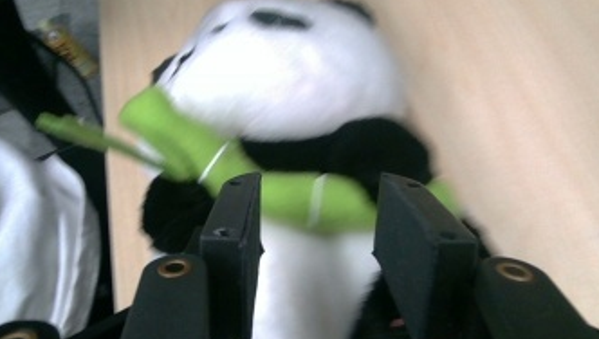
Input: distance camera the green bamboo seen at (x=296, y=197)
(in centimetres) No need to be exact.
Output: Roughly 13 centimetres.
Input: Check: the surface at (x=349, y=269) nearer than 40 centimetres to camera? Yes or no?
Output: Yes.
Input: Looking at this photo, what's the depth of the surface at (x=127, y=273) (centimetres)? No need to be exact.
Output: Roughly 25 centimetres.
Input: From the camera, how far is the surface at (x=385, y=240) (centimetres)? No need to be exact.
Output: Roughly 10 centimetres.
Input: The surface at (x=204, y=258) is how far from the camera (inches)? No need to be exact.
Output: Roughly 3 inches.
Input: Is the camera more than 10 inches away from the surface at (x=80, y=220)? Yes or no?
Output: Yes.
